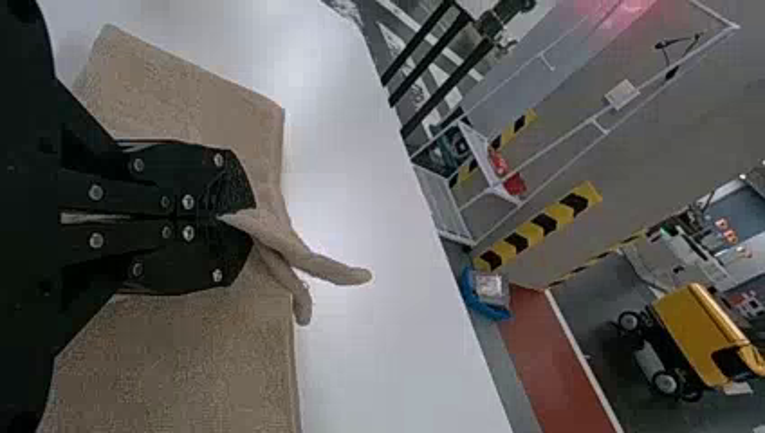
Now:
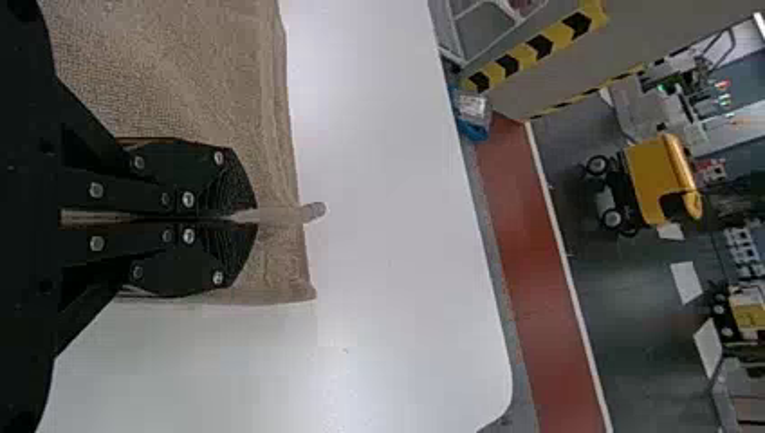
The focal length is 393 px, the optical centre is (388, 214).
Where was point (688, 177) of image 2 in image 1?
[735, 331]
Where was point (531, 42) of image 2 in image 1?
[536, 221]
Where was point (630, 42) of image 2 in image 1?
[629, 211]
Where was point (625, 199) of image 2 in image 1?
[672, 359]
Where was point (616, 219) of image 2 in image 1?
[670, 383]
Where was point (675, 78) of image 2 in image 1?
[674, 221]
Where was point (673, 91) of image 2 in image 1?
[676, 232]
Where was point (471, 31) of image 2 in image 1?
[477, 217]
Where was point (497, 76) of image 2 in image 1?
[507, 253]
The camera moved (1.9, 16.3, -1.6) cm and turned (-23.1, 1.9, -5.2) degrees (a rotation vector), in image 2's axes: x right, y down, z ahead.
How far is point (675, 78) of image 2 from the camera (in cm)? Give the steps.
Match in image 1: (674, 221)
Lens distortion: small
With the camera's turn undone = (674, 221) rotated by (23.1, -1.9, 5.2) degrees = (677, 84)
Parallax in y = 84 - 78 = 6 px, too small to triangulate
Depth by eye ≈ 763.9 cm
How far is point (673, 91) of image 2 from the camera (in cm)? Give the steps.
Match in image 1: (676, 232)
Lens distortion: small
With the camera's turn undone = (676, 232) rotated by (23.1, -1.9, 5.2) degrees = (675, 96)
Parallax in y = 96 - 91 = 5 px, too small to triangulate
Depth by eye ≈ 783.6 cm
